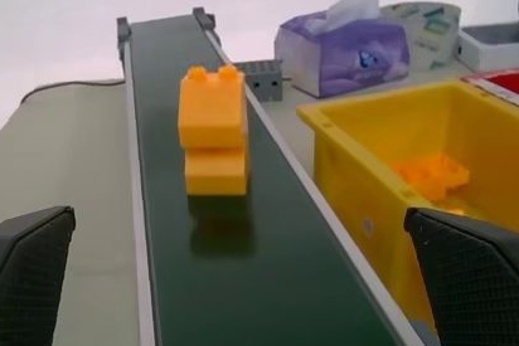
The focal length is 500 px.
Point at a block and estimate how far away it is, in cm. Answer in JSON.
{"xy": [213, 122], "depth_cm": 23.5}
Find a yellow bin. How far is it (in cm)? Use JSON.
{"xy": [412, 130], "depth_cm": 35.2}
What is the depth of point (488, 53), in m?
0.549
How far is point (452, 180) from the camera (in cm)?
34.3
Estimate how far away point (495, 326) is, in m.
0.073
